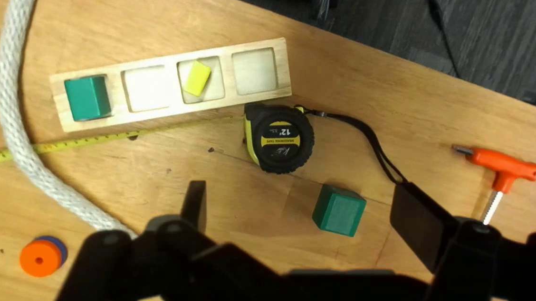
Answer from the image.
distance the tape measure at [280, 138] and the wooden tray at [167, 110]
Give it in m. The distance from the tape measure to the wooden tray is 0.105 metres.
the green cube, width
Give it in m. Side to side, the width of the green cube is about 0.043 metres.
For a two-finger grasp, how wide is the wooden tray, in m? The wooden tray is approximately 0.053 metres in width.
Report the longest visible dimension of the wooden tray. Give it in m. Lengthwise, the wooden tray comes in at around 0.211 metres.
